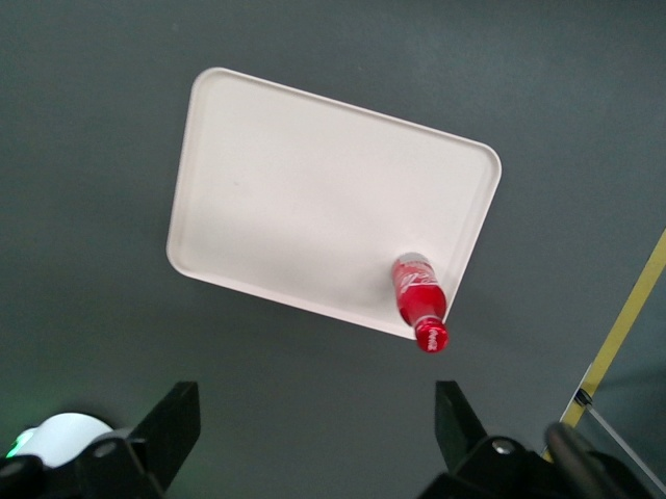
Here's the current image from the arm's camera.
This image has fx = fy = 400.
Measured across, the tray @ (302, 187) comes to 265 millimetres.
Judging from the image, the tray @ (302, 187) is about 383 millimetres long.
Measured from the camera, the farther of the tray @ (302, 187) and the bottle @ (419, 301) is the tray.
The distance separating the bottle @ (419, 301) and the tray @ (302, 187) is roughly 211 millimetres.
